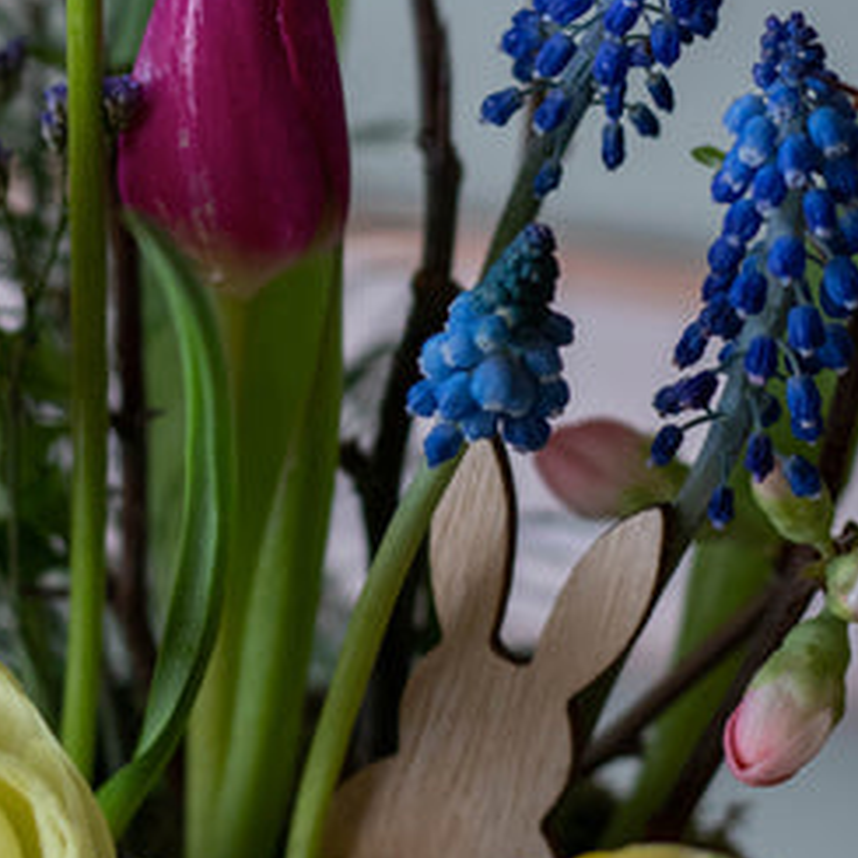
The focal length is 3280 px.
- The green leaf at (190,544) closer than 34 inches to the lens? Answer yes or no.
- Yes
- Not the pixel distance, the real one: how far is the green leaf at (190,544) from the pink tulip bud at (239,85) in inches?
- Roughly 2.1 inches
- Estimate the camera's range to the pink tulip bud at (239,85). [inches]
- Roughly 13.6 inches
